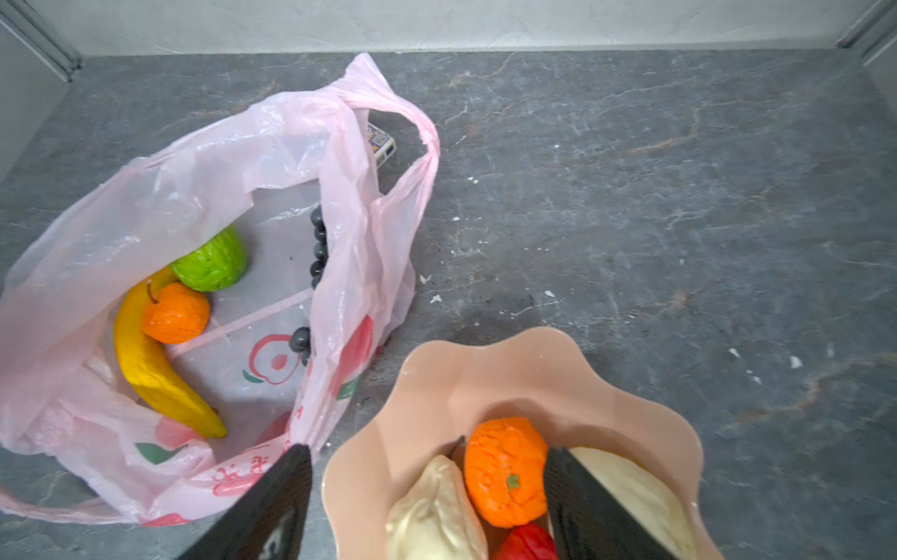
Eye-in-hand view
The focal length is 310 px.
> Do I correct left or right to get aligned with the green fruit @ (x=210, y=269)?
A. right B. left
B.
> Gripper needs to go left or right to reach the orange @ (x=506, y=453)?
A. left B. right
B.
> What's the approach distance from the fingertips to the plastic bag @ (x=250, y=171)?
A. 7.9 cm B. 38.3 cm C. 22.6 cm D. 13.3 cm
C.
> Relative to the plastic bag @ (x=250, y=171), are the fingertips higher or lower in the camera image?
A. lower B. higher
A.
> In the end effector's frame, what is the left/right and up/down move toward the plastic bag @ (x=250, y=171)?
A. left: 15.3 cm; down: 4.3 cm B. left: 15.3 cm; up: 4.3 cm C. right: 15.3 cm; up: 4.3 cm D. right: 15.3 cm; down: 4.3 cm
B.
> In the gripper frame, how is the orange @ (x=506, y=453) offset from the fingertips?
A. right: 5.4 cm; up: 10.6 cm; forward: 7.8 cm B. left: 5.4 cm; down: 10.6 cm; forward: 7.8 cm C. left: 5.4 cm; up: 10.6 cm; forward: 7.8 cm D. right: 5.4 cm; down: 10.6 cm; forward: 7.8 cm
D.
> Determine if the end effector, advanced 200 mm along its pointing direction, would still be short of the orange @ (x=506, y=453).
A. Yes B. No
B.
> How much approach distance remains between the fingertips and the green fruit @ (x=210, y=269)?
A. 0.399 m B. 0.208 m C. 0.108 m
B.
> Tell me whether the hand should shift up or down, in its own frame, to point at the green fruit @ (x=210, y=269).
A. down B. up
A.
